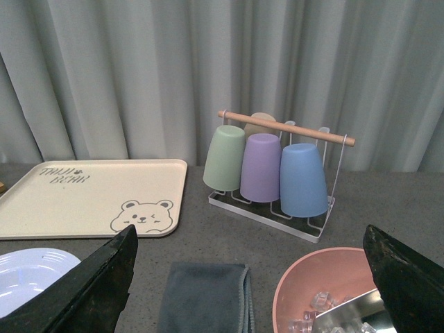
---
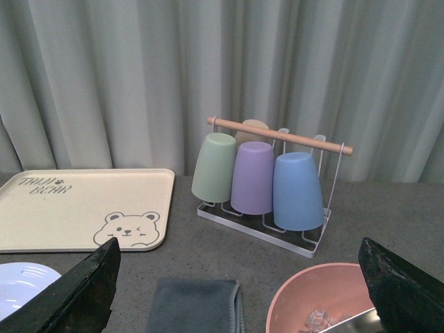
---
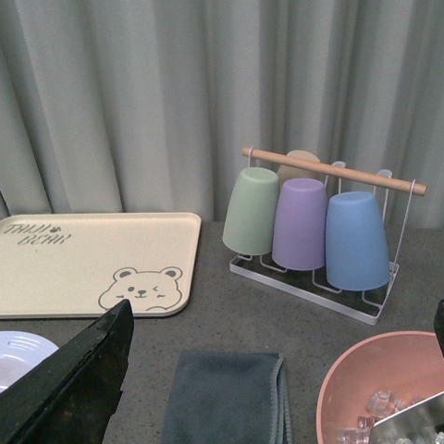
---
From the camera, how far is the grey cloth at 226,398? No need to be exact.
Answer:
372 mm
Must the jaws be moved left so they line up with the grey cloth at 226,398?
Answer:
yes
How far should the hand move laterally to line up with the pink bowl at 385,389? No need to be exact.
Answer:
123 mm to the right
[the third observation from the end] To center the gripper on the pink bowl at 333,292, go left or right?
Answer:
right
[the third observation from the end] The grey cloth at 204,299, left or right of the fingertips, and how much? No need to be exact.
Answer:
32 mm to the left
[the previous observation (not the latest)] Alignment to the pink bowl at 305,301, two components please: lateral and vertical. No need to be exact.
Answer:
102 mm to the right and 222 mm down
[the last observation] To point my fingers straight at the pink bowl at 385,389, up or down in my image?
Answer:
down
